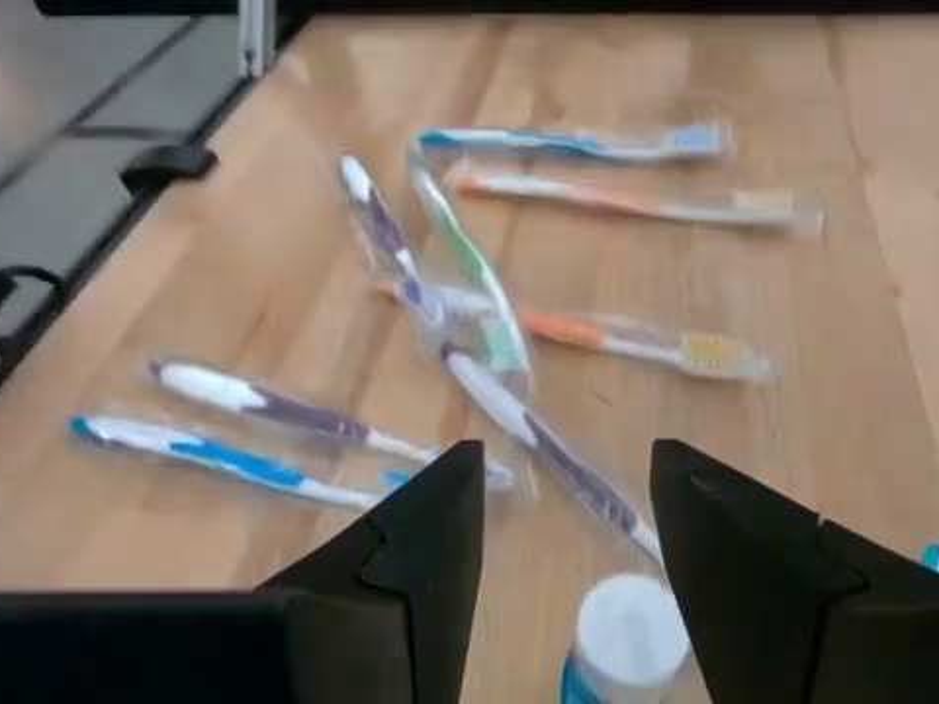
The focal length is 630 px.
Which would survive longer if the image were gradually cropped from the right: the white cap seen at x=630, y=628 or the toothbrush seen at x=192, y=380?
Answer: The toothbrush
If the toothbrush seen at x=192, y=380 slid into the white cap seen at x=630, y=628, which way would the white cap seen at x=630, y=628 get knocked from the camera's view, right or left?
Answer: Right
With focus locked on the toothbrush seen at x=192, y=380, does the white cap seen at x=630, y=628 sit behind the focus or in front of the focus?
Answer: In front of the focus
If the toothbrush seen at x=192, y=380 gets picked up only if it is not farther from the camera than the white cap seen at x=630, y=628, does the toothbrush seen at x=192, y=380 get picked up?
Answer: No
